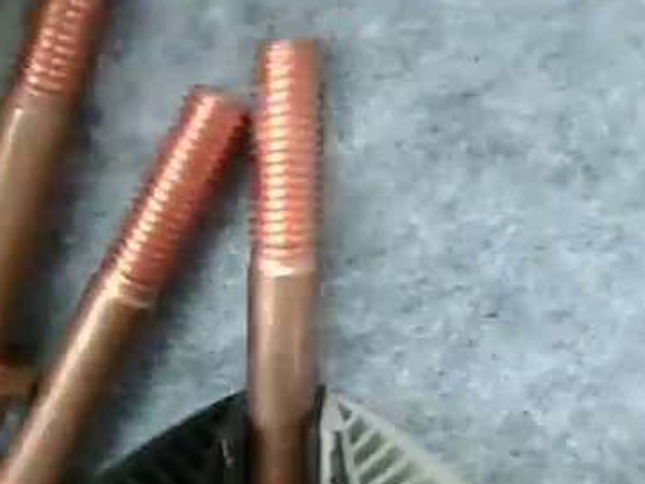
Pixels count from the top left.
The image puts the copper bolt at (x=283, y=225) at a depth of 11.2cm.
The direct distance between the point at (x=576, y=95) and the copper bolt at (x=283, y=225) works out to 4.4cm.
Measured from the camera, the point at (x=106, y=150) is 11.7cm away.
